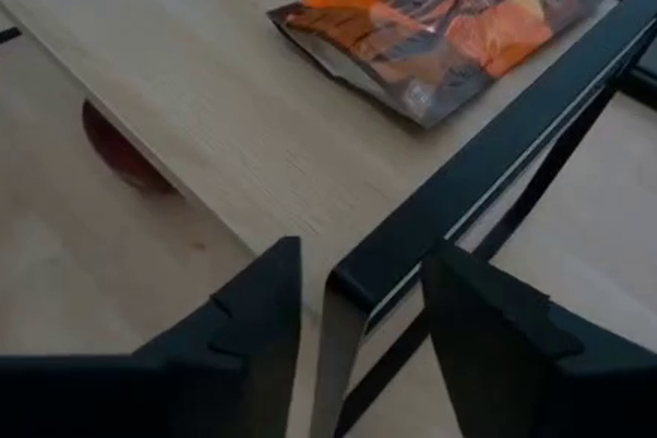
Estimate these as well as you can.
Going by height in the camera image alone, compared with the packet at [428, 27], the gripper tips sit lower.
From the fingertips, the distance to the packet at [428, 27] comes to 10.2 cm.
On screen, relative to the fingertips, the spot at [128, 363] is lower.
